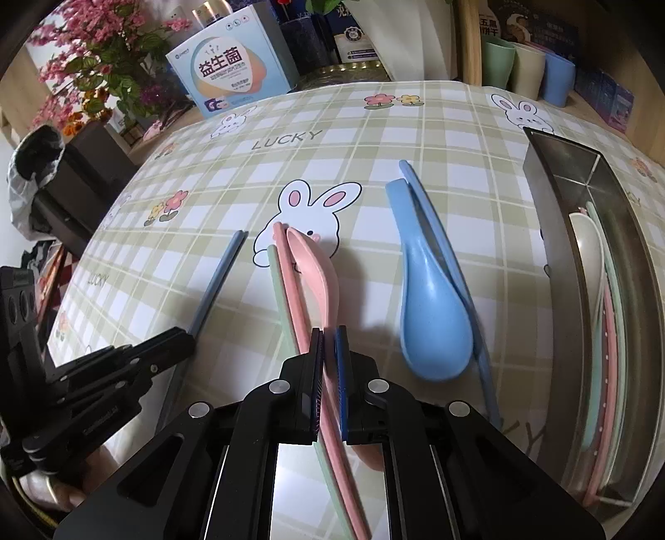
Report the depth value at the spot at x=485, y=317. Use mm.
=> 127 mm
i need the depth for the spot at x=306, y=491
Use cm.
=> 10.5 cm
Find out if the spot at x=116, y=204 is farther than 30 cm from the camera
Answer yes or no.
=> Yes
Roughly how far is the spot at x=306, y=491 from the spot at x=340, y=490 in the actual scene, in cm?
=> 1.9 cm
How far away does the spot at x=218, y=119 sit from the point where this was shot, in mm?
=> 416 mm
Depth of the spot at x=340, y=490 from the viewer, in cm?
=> 10.1 cm
